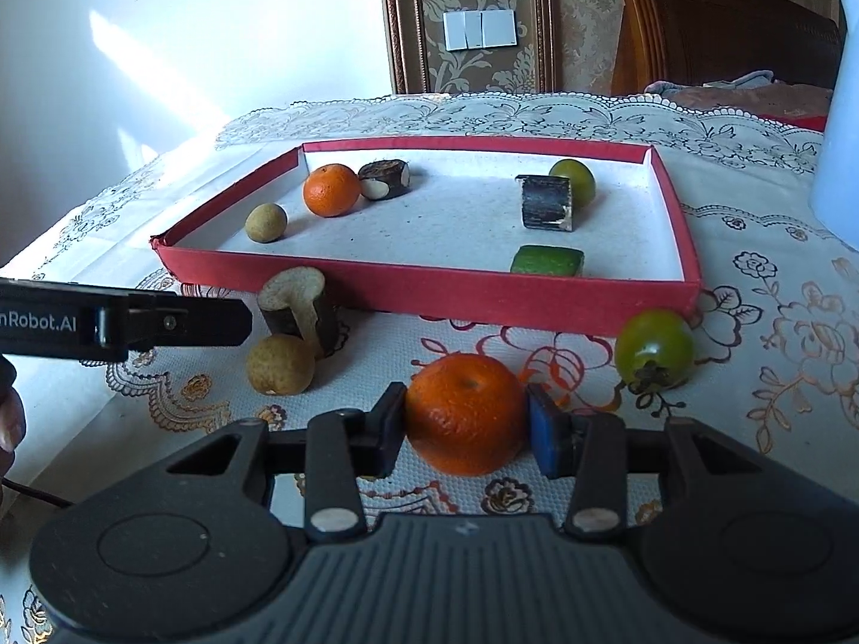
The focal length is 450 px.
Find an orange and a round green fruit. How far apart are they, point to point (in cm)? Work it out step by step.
Orange: pixel (466, 427), depth ≈ 11.8 cm
Round green fruit: pixel (656, 343), depth ≈ 15.7 cm
Gap across the image ≈ 7.4 cm
Depth gap = 15.7 − 11.8 = 3.9 cm
Total distance = √(gap across the image² + depth gap²) = √(7.4² + 3.9²) = 8.4 cm
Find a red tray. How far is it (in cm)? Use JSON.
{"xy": [583, 305], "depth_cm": 18.7}
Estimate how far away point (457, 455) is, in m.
0.119
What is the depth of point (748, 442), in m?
0.141
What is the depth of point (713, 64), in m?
1.093
